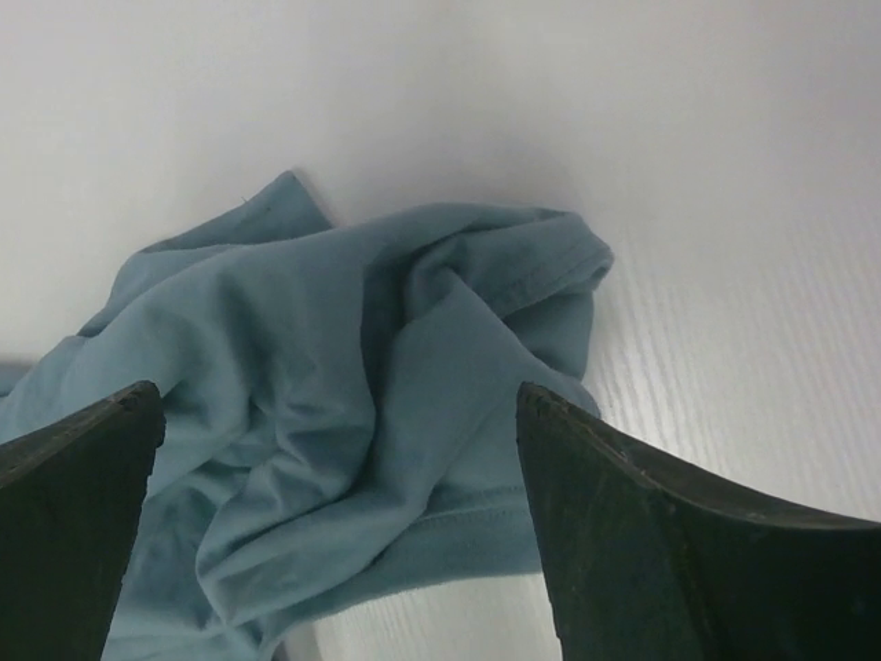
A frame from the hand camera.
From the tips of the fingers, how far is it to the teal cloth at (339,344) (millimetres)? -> 57
